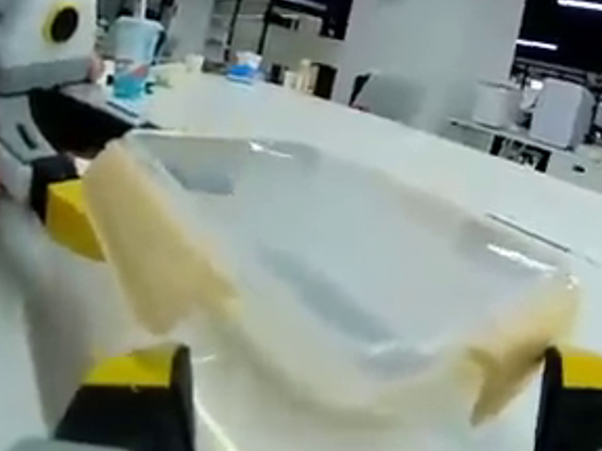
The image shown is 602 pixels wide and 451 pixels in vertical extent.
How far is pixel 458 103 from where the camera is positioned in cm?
311.3

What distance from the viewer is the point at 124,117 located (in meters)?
0.266

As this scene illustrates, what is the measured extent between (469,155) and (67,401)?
1.050 metres

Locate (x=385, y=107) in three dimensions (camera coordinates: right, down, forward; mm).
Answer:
(409, -573, 2060)

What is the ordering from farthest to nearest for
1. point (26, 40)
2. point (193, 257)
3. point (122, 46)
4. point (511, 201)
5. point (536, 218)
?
point (122, 46) > point (511, 201) > point (536, 218) > point (26, 40) > point (193, 257)

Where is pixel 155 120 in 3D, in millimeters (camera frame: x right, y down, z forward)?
(-239, -164, 674)

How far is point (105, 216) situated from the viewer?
5.76 inches

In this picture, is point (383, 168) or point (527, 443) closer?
point (527, 443)

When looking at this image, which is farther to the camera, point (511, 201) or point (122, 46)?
point (122, 46)

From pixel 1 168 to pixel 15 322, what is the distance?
0.258ft

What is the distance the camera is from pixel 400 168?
69.5 centimetres

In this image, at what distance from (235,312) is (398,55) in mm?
3397

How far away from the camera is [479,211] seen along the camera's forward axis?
527mm

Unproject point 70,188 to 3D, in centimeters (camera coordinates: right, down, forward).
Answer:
(-10.7, -1.3, 18.2)

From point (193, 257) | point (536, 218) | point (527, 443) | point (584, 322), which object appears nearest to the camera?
point (193, 257)

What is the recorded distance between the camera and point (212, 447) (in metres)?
0.145

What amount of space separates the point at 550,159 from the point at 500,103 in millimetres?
578

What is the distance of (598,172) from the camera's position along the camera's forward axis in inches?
77.39

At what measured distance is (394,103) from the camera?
6.740 feet

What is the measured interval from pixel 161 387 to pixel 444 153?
38.23 inches

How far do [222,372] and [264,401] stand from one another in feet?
0.079

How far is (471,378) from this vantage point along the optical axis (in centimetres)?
9.7

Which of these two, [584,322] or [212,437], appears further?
[584,322]
